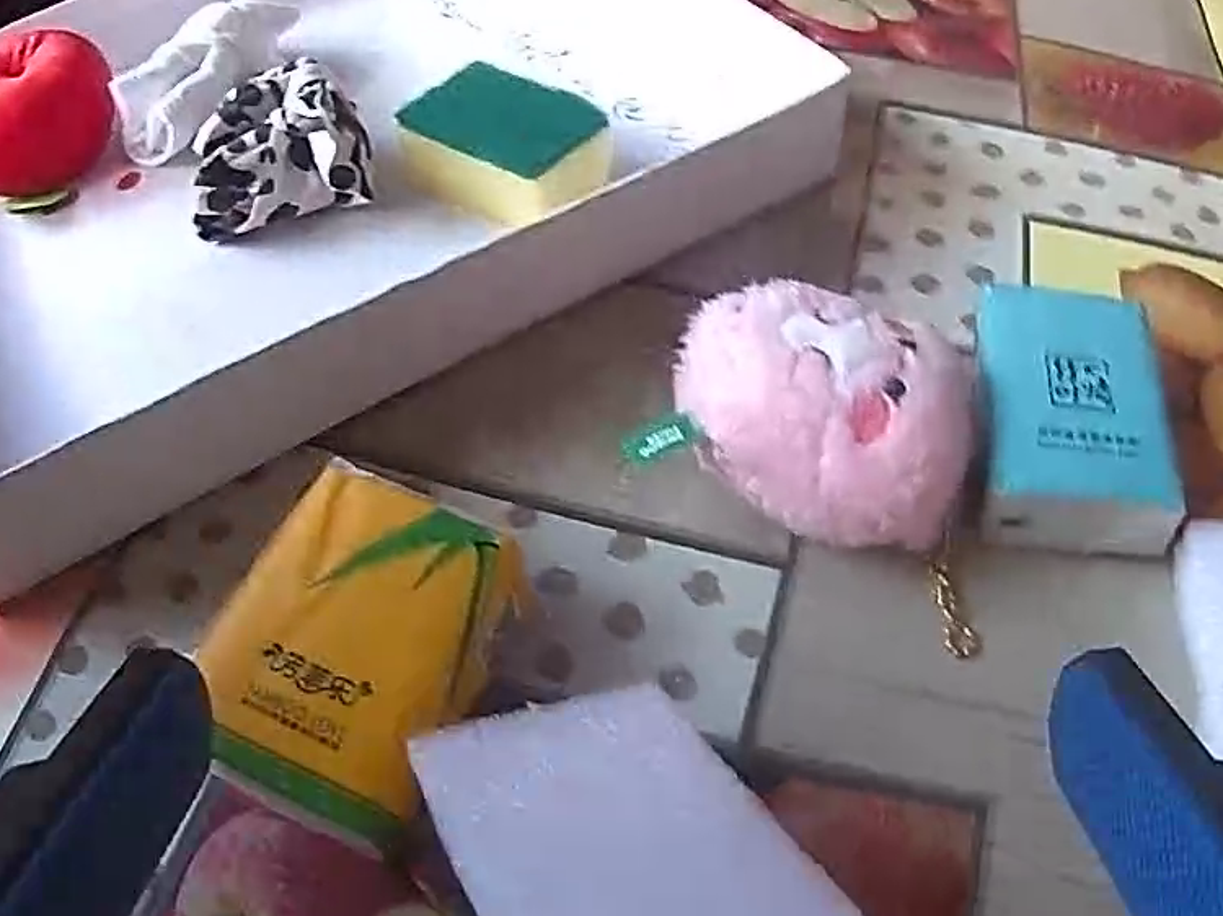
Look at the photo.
Q1. If the pink plush were picked up and set down at the blue tissue pack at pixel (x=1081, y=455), which way would it have moved across the image: left or right?
A1. right

Q2. Is the pink plush wider than 100 mm in width? Return a boolean.
A2. false

